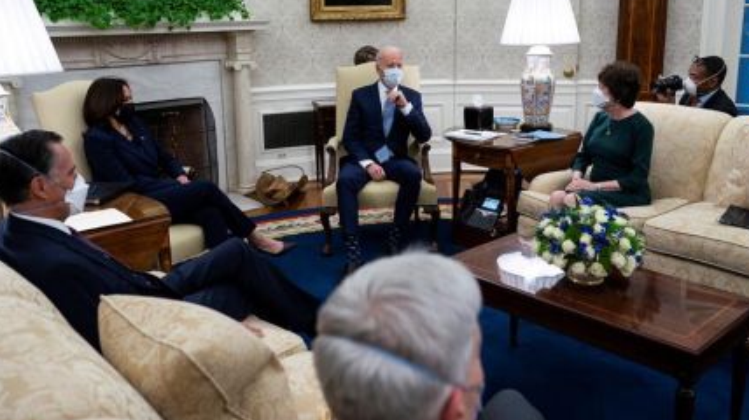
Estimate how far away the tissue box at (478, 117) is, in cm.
480.1
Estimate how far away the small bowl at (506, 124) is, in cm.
485.4
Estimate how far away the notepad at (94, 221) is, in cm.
298.3
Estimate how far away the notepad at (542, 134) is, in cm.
447.1
